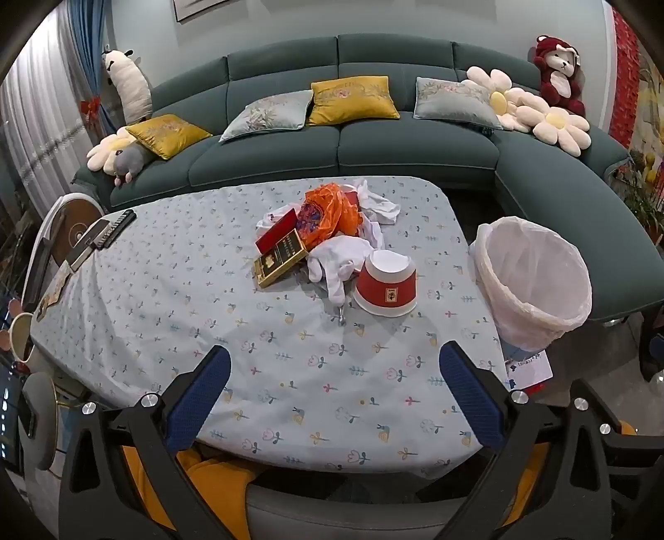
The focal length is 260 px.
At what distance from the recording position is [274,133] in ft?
3.373

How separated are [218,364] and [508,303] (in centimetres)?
35.7

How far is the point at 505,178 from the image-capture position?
31.30 inches

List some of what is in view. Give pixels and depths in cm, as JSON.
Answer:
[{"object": "red box", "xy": [277, 233], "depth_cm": 41.9}]

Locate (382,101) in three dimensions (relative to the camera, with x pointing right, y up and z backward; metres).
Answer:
(0.232, 0.781, -0.987)

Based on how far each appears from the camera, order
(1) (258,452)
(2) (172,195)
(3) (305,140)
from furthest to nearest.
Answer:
1. (2) (172,195)
2. (3) (305,140)
3. (1) (258,452)

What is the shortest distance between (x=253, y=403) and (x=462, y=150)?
107.9cm

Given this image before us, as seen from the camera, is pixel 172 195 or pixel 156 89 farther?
pixel 156 89

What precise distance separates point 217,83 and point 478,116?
156.5 cm

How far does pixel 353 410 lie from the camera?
257mm

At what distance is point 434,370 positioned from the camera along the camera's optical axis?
27.7 centimetres

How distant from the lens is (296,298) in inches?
14.72

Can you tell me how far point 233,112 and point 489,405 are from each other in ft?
5.668

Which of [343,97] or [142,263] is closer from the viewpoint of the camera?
[142,263]

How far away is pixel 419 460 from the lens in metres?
0.208

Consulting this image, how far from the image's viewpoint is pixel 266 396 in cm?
27.5

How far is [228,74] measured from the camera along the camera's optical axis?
3.943 ft

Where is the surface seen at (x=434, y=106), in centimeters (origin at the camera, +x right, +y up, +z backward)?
(47.7, 77.0, -95.6)
